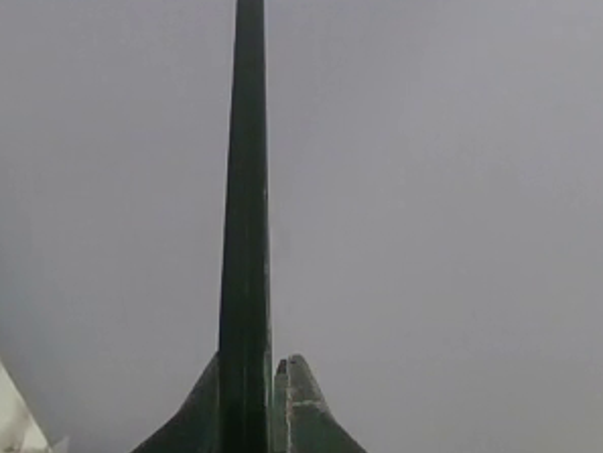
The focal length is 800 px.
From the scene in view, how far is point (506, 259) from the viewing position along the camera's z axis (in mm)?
672

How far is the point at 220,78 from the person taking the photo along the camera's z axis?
0.674 metres

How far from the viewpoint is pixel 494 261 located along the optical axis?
2.208ft

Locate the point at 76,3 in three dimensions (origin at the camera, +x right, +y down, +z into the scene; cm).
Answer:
(-18.9, -18.6, 67.4)

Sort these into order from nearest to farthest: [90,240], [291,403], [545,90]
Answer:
1. [291,403]
2. [545,90]
3. [90,240]

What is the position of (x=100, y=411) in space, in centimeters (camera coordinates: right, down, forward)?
(-18.3, 16.9, 71.5)

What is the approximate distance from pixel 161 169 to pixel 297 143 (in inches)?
4.71

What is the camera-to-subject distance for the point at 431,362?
69.1 cm

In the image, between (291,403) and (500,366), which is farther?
(500,366)

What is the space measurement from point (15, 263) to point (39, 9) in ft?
0.718

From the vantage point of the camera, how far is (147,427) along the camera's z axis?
2.349ft

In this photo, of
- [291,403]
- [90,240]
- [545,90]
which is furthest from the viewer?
[90,240]

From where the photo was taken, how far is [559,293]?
0.674 meters

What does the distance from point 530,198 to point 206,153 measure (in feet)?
0.903

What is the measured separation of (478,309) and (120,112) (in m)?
0.349

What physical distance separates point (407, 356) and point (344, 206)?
14.3 cm

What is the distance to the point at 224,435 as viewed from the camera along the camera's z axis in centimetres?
10.0

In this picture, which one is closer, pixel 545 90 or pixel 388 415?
pixel 545 90

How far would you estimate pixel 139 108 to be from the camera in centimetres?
68.2

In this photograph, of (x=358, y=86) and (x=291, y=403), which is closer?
(x=291, y=403)

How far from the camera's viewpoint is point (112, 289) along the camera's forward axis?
0.701 m

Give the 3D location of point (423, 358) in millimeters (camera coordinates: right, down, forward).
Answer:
(106, 116, 691)

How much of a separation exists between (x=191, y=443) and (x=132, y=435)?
2.154 ft
